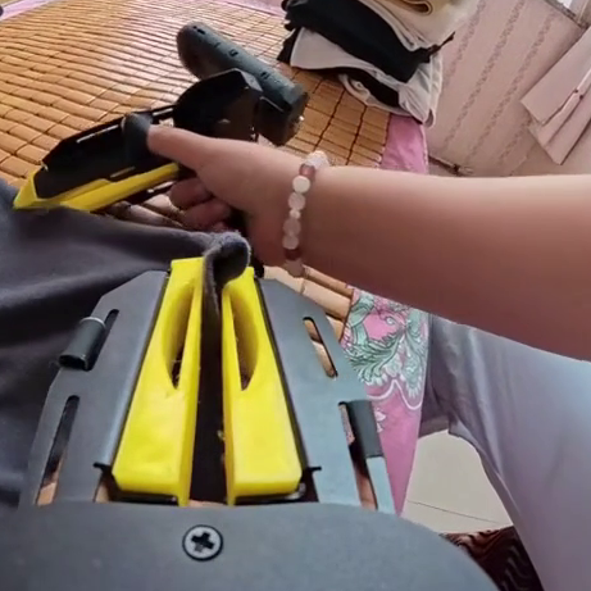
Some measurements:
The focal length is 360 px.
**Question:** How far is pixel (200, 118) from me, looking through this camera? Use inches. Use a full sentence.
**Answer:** Pixel (200, 118) has a depth from the camera of 9.1 inches.

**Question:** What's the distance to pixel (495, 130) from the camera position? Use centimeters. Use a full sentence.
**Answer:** Pixel (495, 130) is at a depth of 158.1 centimeters.

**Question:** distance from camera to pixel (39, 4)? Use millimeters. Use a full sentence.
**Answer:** The z-distance from the camera to pixel (39, 4) is 563 millimeters.

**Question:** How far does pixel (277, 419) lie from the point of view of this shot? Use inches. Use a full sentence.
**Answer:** The depth of pixel (277, 419) is 3.0 inches.

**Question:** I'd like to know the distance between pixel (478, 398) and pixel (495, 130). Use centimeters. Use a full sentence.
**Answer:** The segment joining pixel (478, 398) and pixel (495, 130) has a length of 175.8 centimeters.

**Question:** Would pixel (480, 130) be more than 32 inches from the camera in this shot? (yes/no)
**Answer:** Yes

